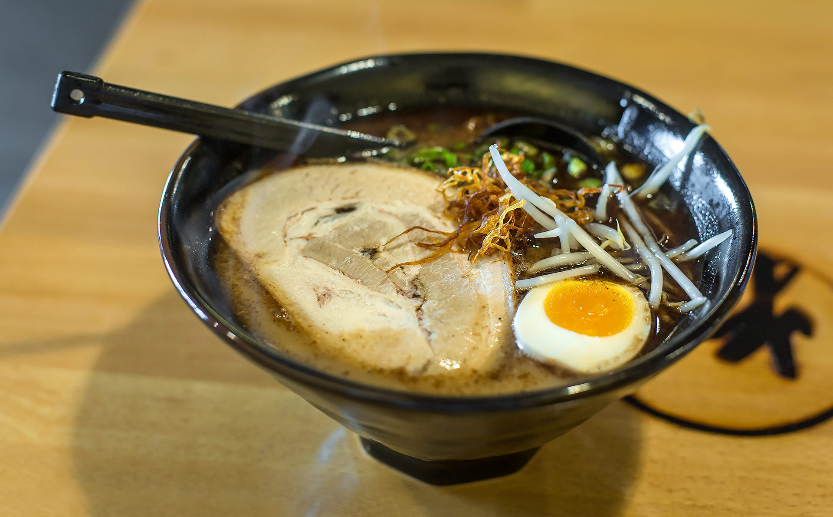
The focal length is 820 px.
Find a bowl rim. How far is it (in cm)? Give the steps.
Pixel: (449, 402)
Opposite edges: (166, 268), (736, 302)
Apparent size = √((736 − 166)² + (302 − 268)²) = 571 px
Real size ≈ 16.8 cm
Depth = focal length × real size ÷ apparent size = 820 × 16.8 ÷ 571 = 24.1 cm
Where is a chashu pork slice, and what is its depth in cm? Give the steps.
Pixel: (356, 263)
Opposite edges: (239, 191), (506, 348)
Apparent size = √((506 − 239)² + (348 − 191)²) = 310 px
Real size ≈ 11.6 cm
Depth = focal length × real size ÷ apparent size = 820 × 11.6 ÷ 310 = 30.7 cm
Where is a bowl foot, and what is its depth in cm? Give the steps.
Pixel: (448, 467)
Opposite edges: (362, 445), (520, 469)
Apparent size = √((520 − 362)² + (469 − 445)²) = 160 px
Real size ≈ 6.0 cm
Depth = focal length × real size ÷ apparent size = 820 × 6.0 ÷ 160 = 30.8 cm
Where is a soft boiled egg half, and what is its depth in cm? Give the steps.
Pixel: (584, 324)
Opposite edges: (512, 325), (650, 324)
Apparent size = √((650 − 512)² + (325 − 324)²) = 138 px
Real size ≈ 4.8 cm
Depth = focal length × real size ÷ apparent size = 820 × 4.8 ÷ 138 = 28.5 cm
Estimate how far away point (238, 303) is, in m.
0.29
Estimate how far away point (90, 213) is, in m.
0.42
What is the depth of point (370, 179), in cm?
35.3
